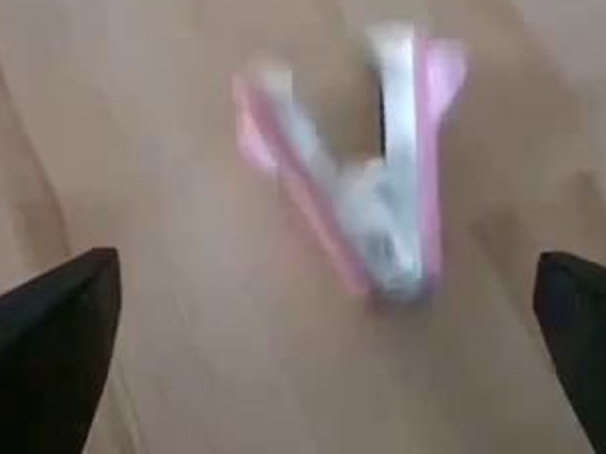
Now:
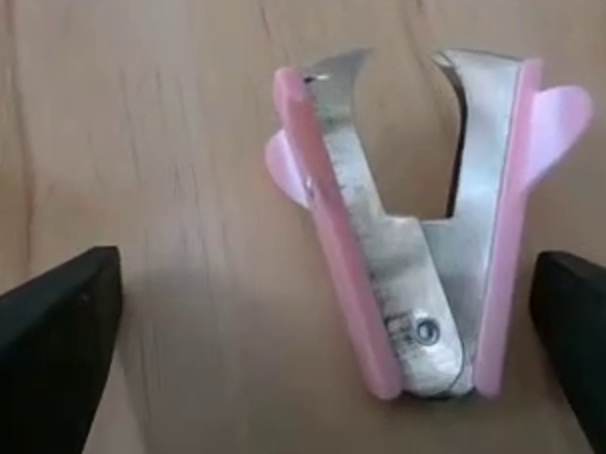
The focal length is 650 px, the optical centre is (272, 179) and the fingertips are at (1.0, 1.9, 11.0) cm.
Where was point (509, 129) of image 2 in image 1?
[413, 81]
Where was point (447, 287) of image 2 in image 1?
[392, 209]
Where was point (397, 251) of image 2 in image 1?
[350, 191]
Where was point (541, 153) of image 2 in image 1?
[439, 95]
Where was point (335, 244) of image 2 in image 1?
[302, 194]
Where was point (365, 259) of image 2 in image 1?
[327, 200]
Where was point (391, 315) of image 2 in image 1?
[355, 238]
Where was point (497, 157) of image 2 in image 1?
[408, 102]
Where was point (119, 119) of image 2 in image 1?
[110, 134]
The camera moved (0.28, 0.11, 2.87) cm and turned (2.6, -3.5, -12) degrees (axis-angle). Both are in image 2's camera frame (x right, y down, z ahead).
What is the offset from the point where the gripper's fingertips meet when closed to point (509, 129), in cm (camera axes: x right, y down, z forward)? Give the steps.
Match in image 1: (413, 81)
Lens distortion: small
With the camera's turn undone = (413, 81) rotated by (-2.6, 3.5, 12) degrees = (469, 145)
Parallax in x = 469 - 509 = -40 px
Pixels from centre = 469 - 272 = 197 px
Depth = (focal length · move right - pixels from centre · move ahead) / parallax = (650 · 0.28 - 197 · 2.87) / (-40) = (182 - 565.39) / (-40) = -383.39 / (-40) = 9.6 cm
Right of the camera = (x - centre x) · depth / focal length = (509 - 272) · 9.6 / 650 = 3.5 cm
Down from the camera = (y - centre y) · depth / focal length = (129 - 179) · 9.6 / 650 = -0.7 cm
Offset = (right, down, depth) - fingertips = (3.5, -0.7, 9.6) - (1.0, 1.9, 11.0) = (2.5, -2.6, -1.4) cm
Between the fingers? no
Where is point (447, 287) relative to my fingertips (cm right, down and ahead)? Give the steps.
Match in image 1: (392, 209)
Lens distortion: small
With the camera's turn undone = (392, 209) rotated by (-2.6, 3.5, 12) degrees = (422, 268)
Parallax in x = 422 - 447 = -25 px
Pixels from centre = 422 - 272 = 150 px
Depth = (focal length · move right - pixels from centre · move ahead) / parallax = (650 · 0.28 - 150 · 2.87) / (-25) = (182 - 430.5) / (-25) = -248.5 / (-25) = 9.9 cm
Right of the camera = (x - centre x) · depth / focal length = (447 - 272) · 9.9 / 650 = 2.7 cm
Down from the camera = (y - centre y) · depth / focal length = (287 - 179) · 9.9 / 650 = 1.6 cm
Offset = (right, down, depth) - fingertips = (2.7, 1.6, 9.9) - (1.0, 1.9, 11.0) = (1.7, -0.3, -1.1) cm
Between the fingers? yes
